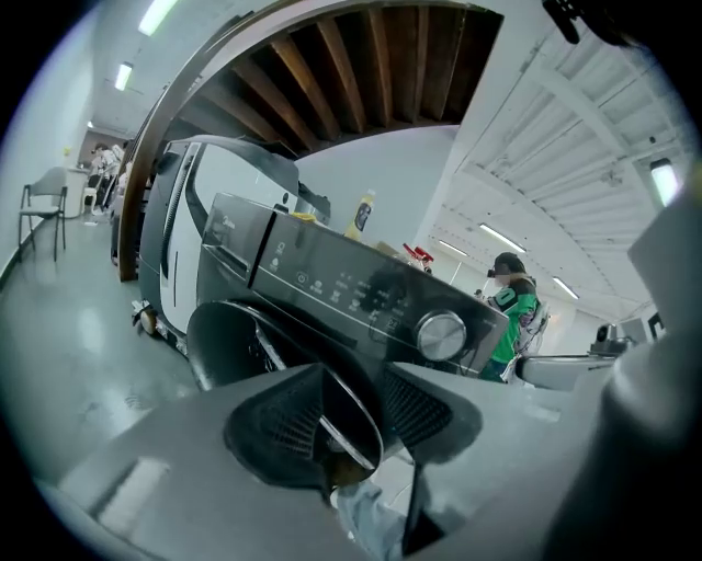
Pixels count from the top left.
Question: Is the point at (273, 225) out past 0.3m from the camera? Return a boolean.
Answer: False

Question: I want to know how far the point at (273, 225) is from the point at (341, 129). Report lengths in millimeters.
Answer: 1756mm.

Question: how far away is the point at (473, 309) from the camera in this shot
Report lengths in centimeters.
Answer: 18.3cm.

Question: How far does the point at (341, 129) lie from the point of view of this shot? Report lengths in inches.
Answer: 50.3in.

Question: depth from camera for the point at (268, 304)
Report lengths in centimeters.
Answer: 23.8cm.

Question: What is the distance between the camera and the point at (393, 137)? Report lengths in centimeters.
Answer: 121.6cm.

